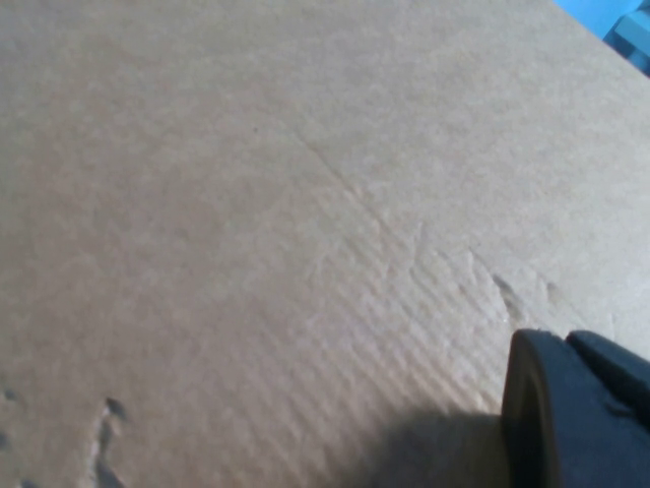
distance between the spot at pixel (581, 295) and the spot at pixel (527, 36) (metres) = 0.121
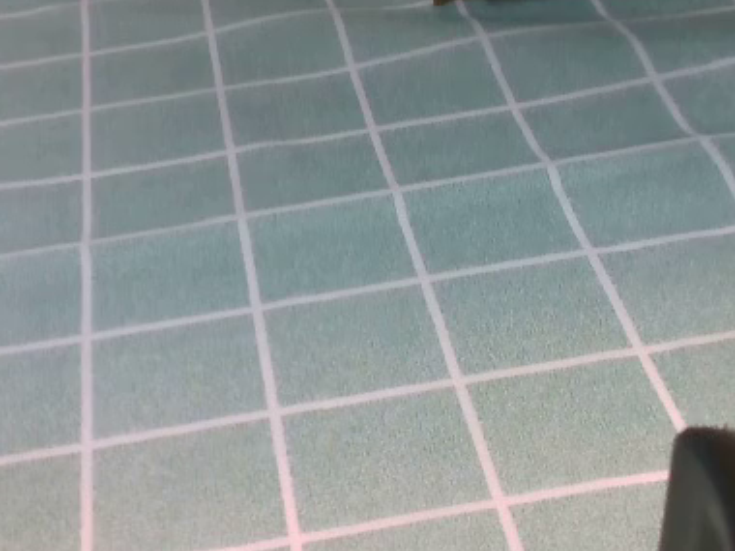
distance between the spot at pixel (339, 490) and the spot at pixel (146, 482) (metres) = 0.047
